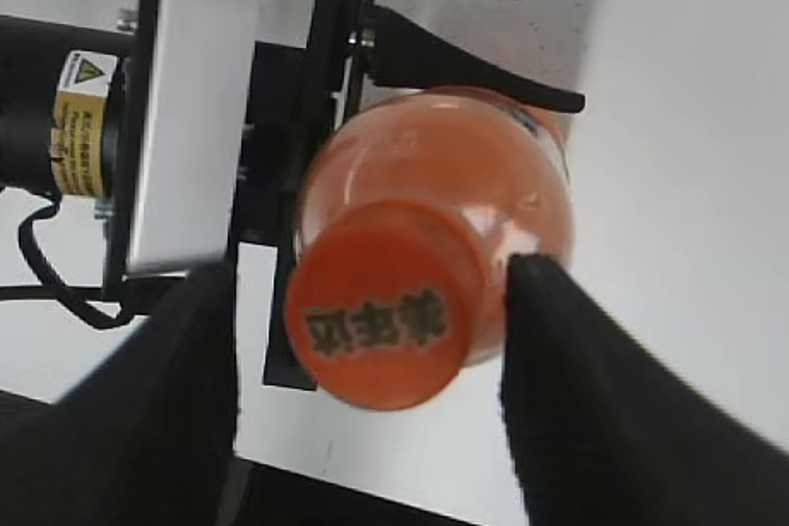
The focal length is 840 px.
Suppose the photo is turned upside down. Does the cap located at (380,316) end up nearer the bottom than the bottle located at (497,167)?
No
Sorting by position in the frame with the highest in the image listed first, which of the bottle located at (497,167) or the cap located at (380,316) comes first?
The bottle
